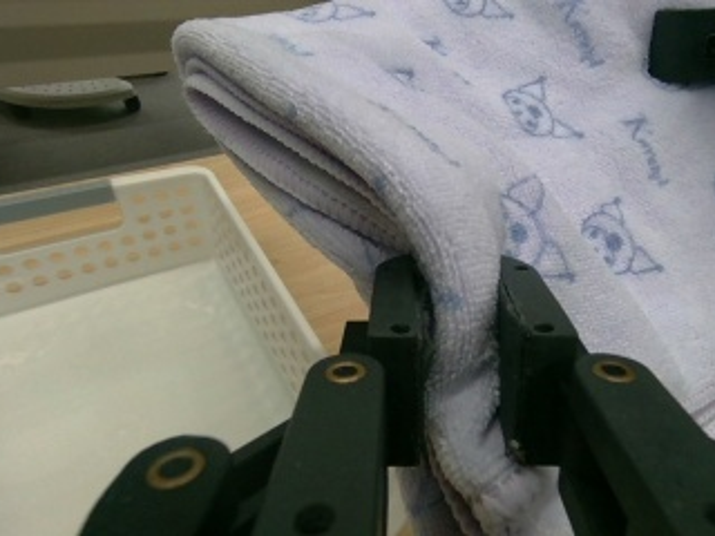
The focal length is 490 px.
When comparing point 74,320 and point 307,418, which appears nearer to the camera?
point 307,418

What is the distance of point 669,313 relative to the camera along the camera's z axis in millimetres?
133

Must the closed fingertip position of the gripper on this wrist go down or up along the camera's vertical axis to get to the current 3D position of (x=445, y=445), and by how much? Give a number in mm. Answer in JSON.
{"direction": "down", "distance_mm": 25}

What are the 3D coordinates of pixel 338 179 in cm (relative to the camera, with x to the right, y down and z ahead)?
(-0.4, -1.9, 10.6)

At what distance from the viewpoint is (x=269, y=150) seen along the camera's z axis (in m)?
0.12

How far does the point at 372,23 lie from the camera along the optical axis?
161 mm

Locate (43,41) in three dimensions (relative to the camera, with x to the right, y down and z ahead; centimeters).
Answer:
(-72.6, -52.8, 119.4)

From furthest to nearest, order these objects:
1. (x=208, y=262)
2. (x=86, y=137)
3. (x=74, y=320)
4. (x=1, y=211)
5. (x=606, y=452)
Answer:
(x=86, y=137) > (x=208, y=262) > (x=74, y=320) > (x=1, y=211) > (x=606, y=452)

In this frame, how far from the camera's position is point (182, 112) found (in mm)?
1812

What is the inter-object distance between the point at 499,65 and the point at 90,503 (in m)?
0.29

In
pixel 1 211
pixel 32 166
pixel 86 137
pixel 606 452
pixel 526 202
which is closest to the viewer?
pixel 606 452

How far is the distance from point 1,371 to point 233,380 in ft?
0.47

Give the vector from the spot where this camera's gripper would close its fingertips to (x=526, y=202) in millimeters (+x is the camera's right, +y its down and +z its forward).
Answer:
(26, -25, 16)

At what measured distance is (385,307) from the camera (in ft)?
0.28

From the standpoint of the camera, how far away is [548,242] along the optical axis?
0.12 metres

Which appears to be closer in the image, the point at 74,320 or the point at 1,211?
the point at 1,211

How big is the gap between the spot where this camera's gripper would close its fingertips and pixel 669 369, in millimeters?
64

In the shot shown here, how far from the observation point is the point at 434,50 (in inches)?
6.45

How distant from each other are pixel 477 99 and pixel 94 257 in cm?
31.4

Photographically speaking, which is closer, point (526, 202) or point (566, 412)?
point (566, 412)

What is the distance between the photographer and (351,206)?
0.11m

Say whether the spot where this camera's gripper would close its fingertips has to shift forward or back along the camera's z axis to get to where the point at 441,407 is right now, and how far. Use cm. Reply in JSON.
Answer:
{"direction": "back", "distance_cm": 2.2}

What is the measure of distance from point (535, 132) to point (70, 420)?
0.31 meters

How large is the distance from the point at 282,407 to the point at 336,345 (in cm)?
6.2

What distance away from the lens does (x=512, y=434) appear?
0.271 ft

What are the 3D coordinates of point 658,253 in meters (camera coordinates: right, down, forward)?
(0.095, -0.005, 0.144)
